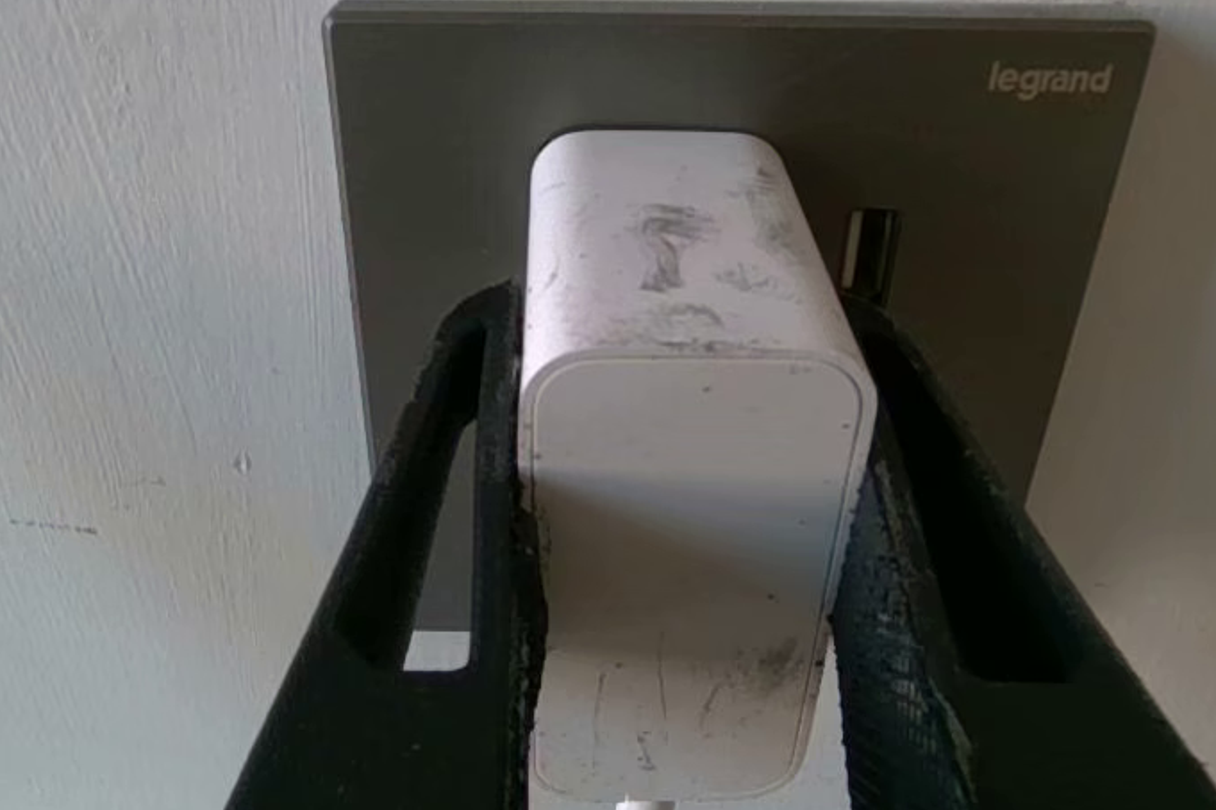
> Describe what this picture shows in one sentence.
Two black gripper fingers are on either side of a scuffed white power adapter plugged into a dark grey socket plate on a pale wall.
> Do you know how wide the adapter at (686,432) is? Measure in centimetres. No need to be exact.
3 cm
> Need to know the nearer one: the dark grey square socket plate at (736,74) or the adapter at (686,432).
the adapter
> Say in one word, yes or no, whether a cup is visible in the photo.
No
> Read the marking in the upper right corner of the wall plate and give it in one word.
Legrand
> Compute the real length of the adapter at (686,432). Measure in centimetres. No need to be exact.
7 cm
